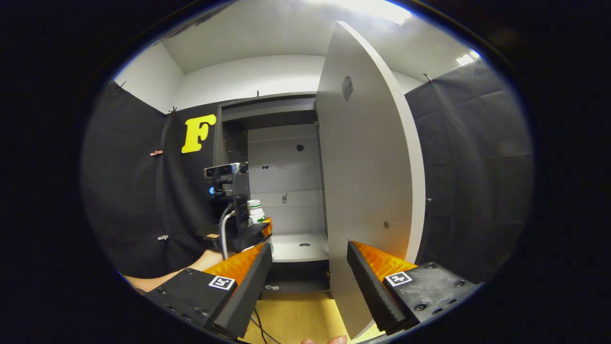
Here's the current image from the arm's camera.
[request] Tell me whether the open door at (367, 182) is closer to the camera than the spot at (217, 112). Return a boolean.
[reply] true
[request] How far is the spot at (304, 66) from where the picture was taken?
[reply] Maybe 108.0 cm.
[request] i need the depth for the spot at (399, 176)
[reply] Roughly 11.2 cm from the viewpoint.
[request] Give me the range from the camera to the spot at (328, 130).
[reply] 36.2 cm or so.
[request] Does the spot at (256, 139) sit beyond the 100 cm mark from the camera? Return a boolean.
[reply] false
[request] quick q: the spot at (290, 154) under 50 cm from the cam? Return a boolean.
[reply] false
